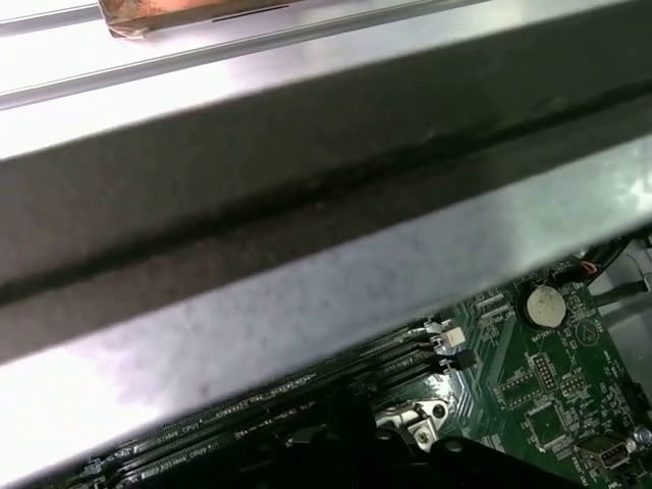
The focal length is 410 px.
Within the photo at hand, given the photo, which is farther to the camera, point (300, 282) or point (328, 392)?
point (328, 392)

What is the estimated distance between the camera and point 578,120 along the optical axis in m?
0.032

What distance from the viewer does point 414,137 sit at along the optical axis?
0.095 ft

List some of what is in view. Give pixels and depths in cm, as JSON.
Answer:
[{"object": "case wall", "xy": [305, 256], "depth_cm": 2.7}]

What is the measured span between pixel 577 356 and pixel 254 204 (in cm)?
21.3

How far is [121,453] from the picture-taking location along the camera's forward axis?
15.2 centimetres

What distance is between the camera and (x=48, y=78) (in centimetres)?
20.1

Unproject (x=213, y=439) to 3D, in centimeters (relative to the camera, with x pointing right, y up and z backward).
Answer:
(-4.4, -7.5, -15.9)

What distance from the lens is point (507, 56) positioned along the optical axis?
3.1 centimetres

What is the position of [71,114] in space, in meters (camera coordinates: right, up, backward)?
(-0.126, 0.067, -0.199)

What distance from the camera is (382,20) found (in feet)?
0.780

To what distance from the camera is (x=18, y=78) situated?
0.651ft

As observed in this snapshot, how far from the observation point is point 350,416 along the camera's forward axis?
0.124 meters

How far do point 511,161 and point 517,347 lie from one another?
181mm

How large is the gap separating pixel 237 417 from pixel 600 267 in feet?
0.643

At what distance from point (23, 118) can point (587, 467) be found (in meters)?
0.311

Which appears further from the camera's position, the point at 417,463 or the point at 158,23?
the point at 158,23

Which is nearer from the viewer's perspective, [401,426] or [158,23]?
[401,426]
